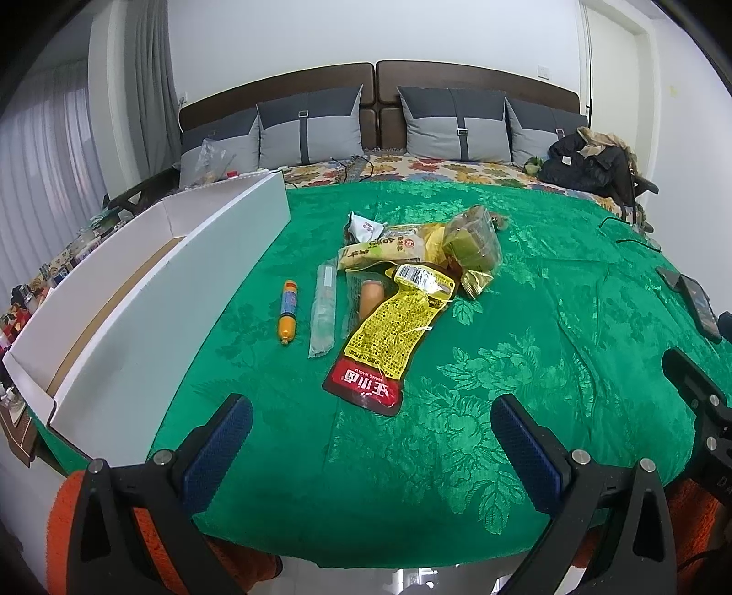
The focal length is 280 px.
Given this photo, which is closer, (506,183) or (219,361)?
(219,361)

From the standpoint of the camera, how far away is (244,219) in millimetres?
334

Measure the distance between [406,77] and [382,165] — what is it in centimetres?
62.2

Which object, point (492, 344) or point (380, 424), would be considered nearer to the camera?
point (380, 424)

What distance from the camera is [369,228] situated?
36.0 centimetres

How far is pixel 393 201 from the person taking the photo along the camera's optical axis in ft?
1.748

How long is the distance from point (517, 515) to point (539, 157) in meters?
1.555

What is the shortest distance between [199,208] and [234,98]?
4.399 feet

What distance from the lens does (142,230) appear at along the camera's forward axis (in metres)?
0.403

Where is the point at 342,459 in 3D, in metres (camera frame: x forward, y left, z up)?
(0.174, 0.019, -0.099)

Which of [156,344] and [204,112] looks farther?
[204,112]

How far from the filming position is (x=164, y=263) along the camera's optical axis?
0.200 metres

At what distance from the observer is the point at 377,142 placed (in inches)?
51.86

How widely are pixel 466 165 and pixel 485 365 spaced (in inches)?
47.00

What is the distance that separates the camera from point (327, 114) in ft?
3.679

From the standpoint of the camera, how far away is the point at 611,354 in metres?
0.212

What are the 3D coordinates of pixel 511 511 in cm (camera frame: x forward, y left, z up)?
(13.2, -9.1, -12.7)

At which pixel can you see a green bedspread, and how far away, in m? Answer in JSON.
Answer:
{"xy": [503, 366], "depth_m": 0.223}

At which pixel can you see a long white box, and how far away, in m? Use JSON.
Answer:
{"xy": [151, 293], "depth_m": 0.185}
